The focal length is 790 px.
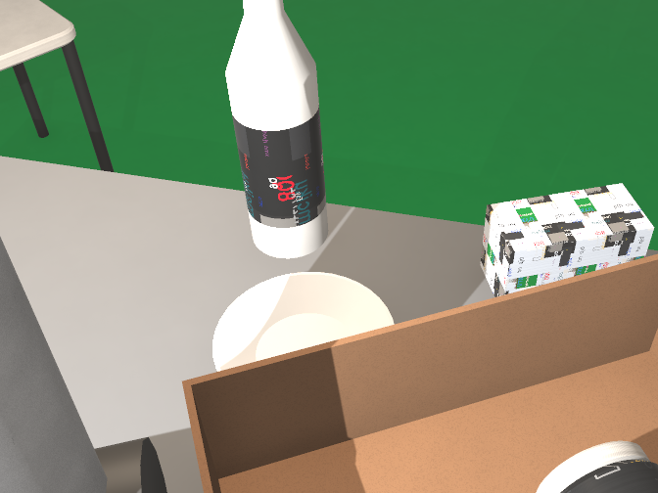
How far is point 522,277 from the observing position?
671mm

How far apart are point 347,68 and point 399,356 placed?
1.905 meters

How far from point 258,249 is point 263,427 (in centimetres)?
24.5

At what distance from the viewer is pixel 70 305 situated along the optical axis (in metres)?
0.735

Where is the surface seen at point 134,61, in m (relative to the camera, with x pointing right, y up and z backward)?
(-0.596, 0.570, -2.450)

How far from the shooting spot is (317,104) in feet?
2.227

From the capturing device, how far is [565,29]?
247.2 centimetres

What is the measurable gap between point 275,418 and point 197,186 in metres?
0.360

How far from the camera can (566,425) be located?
608 millimetres

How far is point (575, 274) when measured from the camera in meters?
0.681

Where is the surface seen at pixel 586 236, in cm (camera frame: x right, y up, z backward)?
(21.7, 0.9, -65.4)

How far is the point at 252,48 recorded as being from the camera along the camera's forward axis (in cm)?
62.6

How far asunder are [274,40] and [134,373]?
11.81 inches

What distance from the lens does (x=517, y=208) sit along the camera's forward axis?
68.4 cm

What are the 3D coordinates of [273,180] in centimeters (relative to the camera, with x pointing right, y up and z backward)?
(-4.9, 5.8, -69.8)

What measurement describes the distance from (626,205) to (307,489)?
0.364 meters

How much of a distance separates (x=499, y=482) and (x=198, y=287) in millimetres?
329

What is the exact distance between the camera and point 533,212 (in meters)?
0.679
